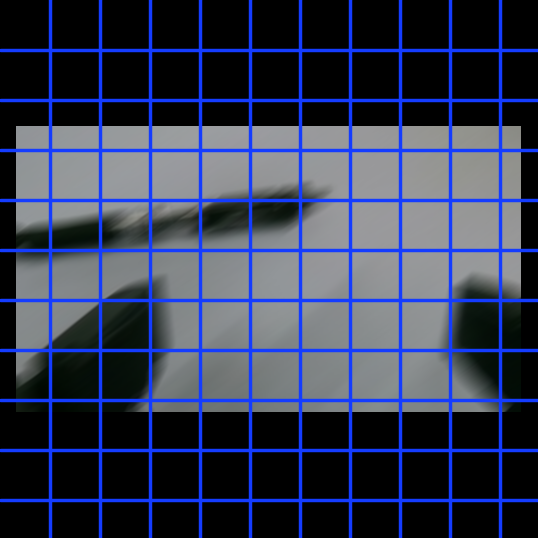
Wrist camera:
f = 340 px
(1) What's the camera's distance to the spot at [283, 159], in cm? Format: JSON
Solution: {"value_cm": 18.4}
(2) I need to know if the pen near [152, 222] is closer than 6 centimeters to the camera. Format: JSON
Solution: {"value": false}
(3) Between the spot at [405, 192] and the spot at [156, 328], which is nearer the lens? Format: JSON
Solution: {"value": "spot at [156, 328]"}
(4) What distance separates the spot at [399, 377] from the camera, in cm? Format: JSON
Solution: {"value_cm": 12.8}
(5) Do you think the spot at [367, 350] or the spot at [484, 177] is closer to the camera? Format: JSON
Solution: {"value": "spot at [367, 350]"}
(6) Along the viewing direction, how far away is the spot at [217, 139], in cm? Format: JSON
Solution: {"value_cm": 19.1}
